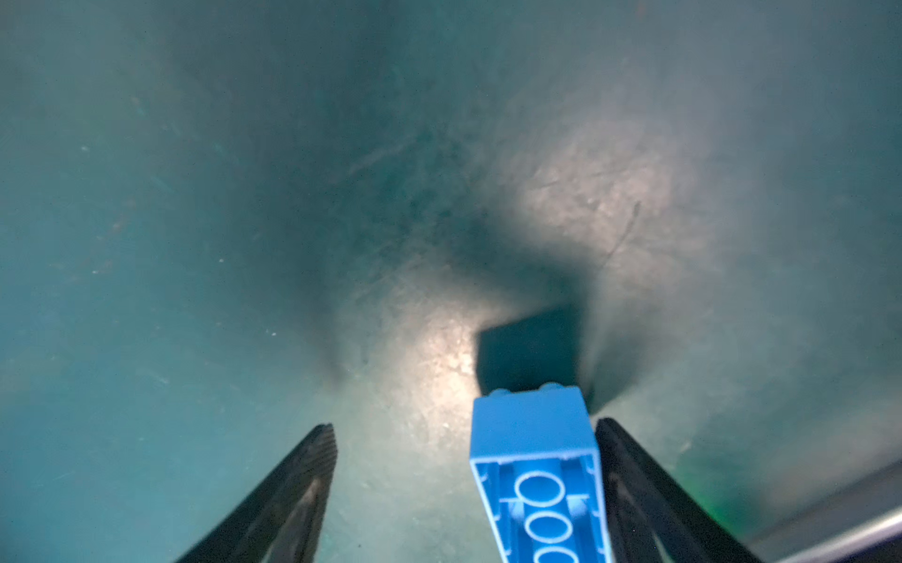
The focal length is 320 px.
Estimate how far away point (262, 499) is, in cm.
6.5
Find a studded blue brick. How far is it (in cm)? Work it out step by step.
Location: (533, 446)
Edges: (477, 485), (600, 470)
Apparent size = √((600 - 477)² + (485 - 470)²) = 124 px
Physical size ≈ 2.9 cm
Distance = focal length × physical size / apparent size = 320 × 2.9 / 124 = 7.5 cm
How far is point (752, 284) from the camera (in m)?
0.081
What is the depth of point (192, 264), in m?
0.091
